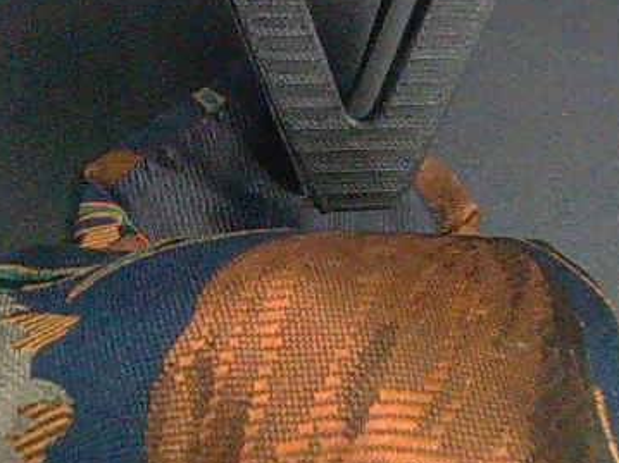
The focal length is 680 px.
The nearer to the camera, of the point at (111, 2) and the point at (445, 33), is the point at (445, 33).
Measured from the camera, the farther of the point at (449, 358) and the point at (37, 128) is the point at (37, 128).
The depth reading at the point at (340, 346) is sixty-two millimetres.
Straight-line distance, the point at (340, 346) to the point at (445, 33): fifty-eight millimetres.
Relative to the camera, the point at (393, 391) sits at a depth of sixty millimetres.
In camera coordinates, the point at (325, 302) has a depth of sixty-six millimetres.
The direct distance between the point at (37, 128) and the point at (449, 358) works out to one hundred six millimetres.
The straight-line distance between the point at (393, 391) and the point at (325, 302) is eleven millimetres.
